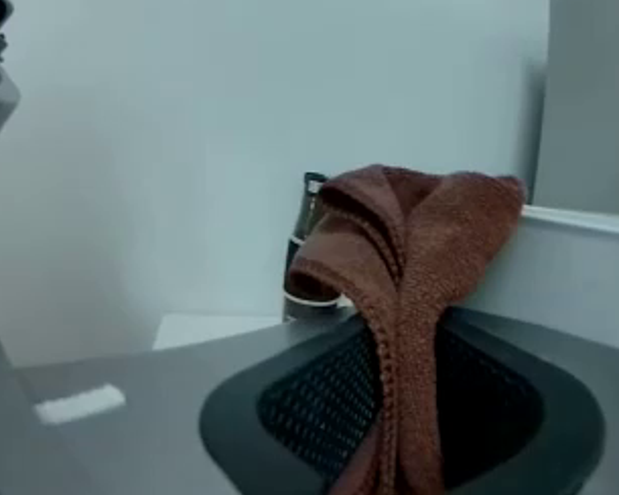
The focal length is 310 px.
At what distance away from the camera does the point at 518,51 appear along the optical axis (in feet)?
1.72

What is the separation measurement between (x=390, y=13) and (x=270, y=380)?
0.62 metres

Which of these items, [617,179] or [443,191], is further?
[617,179]

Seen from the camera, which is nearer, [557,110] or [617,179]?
[617,179]

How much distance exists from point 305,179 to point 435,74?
1.139ft

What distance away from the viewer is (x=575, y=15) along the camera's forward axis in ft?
1.08

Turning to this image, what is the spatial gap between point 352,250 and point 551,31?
0.70 meters

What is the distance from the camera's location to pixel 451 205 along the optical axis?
0.306 feet

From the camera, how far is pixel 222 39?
425 millimetres

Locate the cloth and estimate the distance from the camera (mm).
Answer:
(404, 315), 96 mm

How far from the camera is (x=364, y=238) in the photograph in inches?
4.18

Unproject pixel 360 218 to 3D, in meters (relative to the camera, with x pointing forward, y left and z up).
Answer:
(0.110, -0.018, 0.010)

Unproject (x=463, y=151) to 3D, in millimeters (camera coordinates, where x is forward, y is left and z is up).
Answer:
(566, -319, 195)

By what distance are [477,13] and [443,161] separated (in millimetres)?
372

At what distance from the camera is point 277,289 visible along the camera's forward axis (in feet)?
1.83

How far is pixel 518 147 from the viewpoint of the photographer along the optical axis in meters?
0.60

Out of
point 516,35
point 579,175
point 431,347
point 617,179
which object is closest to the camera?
point 431,347

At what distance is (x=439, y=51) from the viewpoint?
0.49 metres
